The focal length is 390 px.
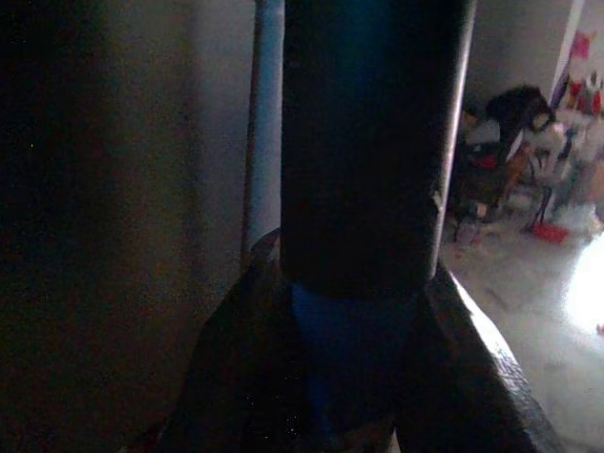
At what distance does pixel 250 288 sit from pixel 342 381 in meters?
0.02

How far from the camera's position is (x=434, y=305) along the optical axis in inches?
2.49

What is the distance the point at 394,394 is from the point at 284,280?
0.091ft

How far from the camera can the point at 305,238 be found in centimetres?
5.8

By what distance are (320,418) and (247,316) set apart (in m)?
0.02

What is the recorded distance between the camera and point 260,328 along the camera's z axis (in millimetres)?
60

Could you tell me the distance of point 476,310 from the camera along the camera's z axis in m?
0.07

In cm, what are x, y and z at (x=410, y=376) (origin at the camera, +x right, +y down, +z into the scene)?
(1.8, 2.5, 6.6)

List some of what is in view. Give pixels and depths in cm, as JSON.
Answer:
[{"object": "blue handle", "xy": [351, 352], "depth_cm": 6.2}]

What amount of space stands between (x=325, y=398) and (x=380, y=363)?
1.1 centimetres

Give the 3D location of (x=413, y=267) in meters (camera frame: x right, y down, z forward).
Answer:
(0.017, 0.006, 0.058)

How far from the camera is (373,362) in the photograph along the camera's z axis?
0.209ft

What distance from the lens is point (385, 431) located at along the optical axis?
7.1cm

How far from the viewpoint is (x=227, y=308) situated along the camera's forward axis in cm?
6.3

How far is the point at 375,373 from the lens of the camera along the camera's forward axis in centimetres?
6.5
